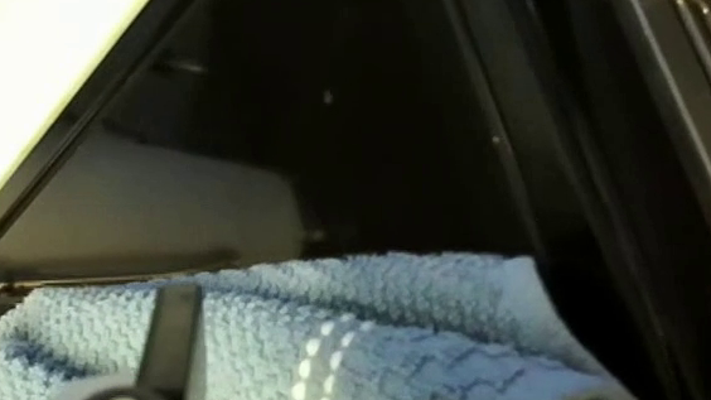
larger camera distance the spot at pixel (190, 358) or the spot at pixel (493, 143):
the spot at pixel (493, 143)
measured depth of the spot at pixel (533, 268):
0.19 metres
the spot at pixel (572, 152) camera distance:
0.20 metres
distance from camera to the spot at pixel (402, 44):
0.24 metres
the spot at pixel (599, 131) z distance from camera:
0.20 metres
